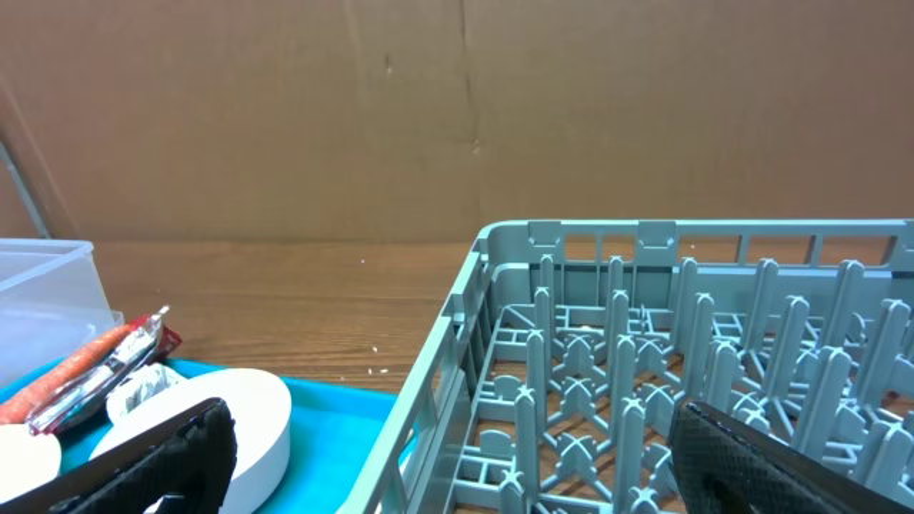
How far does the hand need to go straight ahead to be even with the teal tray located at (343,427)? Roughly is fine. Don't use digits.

nineteen centimetres

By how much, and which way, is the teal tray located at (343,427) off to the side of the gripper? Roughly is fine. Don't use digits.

left eight centimetres

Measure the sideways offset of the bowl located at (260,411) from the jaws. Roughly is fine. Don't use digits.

left thirteen centimetres

